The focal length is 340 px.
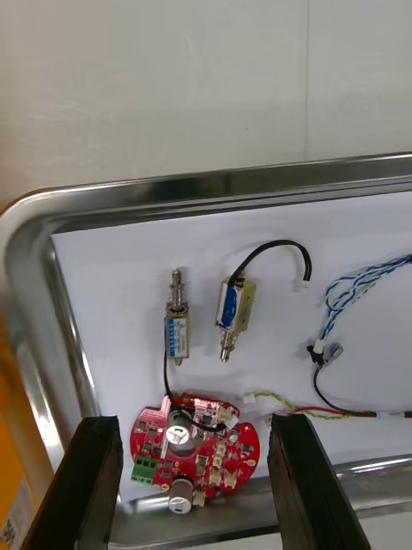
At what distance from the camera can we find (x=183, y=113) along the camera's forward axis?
0.17m

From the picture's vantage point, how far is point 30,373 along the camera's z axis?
7.07 inches

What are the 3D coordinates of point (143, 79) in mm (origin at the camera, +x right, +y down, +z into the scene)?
(-26, -92, 164)

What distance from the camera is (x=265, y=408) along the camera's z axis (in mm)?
238

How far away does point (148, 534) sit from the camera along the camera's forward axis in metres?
0.24

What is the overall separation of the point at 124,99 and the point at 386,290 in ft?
0.63

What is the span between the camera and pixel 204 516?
0.24 m

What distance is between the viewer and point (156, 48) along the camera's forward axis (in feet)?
0.53

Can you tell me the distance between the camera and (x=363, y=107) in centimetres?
17.8

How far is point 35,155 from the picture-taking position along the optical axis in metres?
0.17

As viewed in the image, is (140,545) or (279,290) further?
(140,545)

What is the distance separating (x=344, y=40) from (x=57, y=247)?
0.600 ft

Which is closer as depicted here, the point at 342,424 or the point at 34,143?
the point at 34,143

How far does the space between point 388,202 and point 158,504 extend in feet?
0.87

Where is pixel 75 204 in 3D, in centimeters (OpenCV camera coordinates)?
(-5.5, -2.8, 15.2)

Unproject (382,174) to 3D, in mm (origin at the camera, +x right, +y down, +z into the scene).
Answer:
(88, -44, 160)

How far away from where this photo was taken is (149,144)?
174mm

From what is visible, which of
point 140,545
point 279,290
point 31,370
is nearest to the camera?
point 31,370

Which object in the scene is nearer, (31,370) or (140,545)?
(31,370)

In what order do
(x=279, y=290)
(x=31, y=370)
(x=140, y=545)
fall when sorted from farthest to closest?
1. (x=140, y=545)
2. (x=279, y=290)
3. (x=31, y=370)

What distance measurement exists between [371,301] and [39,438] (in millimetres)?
241

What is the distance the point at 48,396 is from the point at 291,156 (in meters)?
0.19

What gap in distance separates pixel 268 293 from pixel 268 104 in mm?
106
